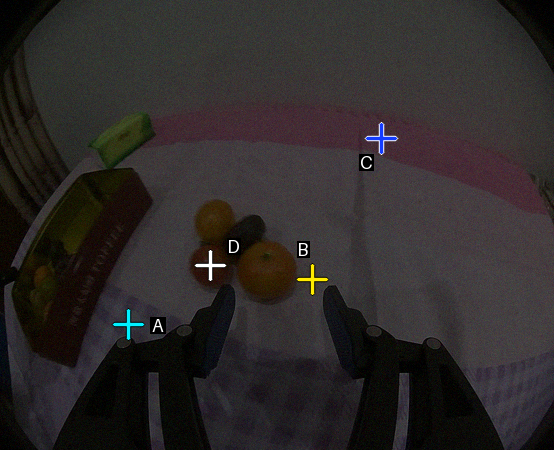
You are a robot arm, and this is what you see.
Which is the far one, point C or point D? point C
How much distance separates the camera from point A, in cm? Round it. 14 cm
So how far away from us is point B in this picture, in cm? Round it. 16 cm
